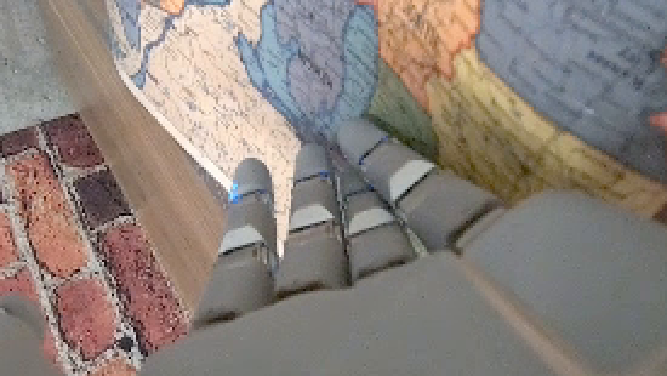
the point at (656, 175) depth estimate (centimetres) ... 10.6
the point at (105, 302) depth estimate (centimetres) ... 58.8
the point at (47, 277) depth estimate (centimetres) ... 59.0
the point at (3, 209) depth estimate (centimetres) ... 63.3
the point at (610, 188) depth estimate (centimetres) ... 11.3
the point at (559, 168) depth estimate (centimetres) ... 11.9
